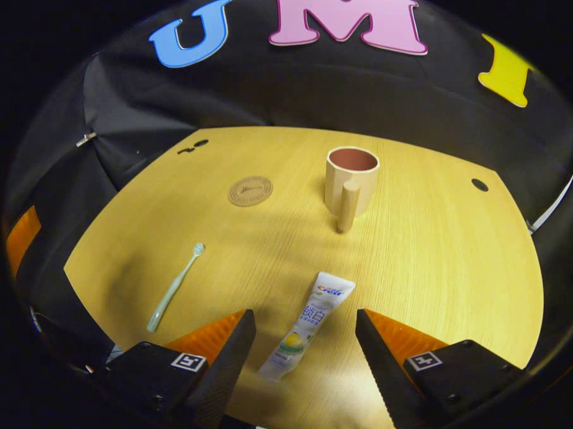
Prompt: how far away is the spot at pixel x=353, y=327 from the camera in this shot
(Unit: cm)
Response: 19.8

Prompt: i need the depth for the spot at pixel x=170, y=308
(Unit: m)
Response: 0.240

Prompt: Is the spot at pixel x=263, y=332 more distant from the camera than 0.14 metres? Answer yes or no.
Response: Yes.

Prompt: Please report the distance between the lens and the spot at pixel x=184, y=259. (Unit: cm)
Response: 30.1

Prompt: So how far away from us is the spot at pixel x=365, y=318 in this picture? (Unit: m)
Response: 0.119

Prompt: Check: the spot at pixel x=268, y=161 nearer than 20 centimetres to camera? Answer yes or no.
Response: No.

